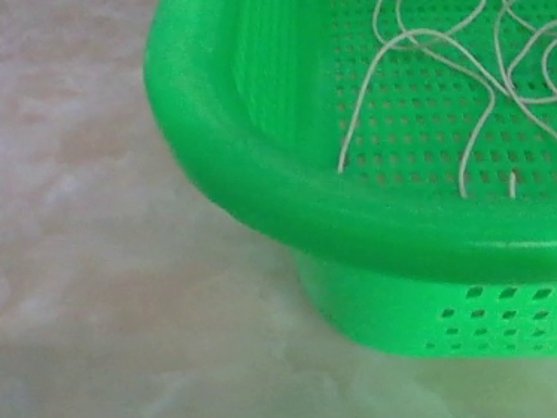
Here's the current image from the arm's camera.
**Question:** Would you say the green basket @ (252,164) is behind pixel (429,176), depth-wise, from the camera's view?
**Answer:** no

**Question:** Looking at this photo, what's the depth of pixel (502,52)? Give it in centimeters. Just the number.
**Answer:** 28.0

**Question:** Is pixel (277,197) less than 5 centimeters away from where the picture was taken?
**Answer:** no

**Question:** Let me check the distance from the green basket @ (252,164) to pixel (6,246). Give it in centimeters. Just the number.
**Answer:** 15.4

